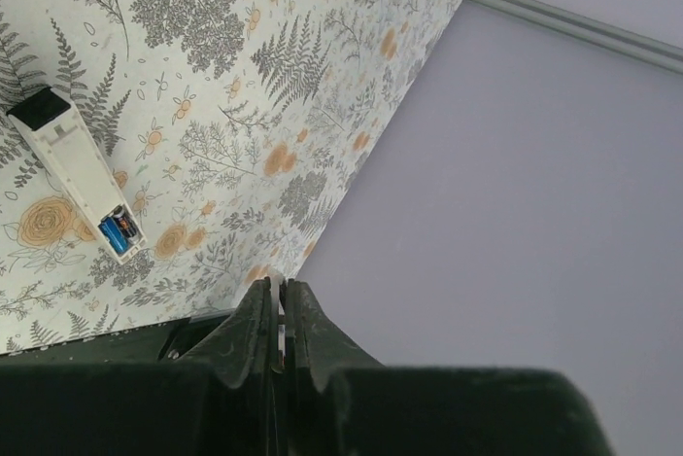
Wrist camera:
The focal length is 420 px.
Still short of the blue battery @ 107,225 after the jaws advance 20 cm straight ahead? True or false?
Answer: False.
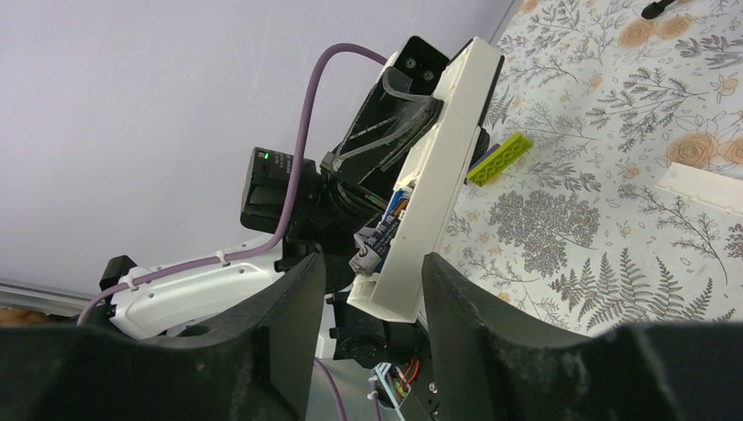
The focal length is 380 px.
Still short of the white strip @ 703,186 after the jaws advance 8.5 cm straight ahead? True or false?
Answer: True.
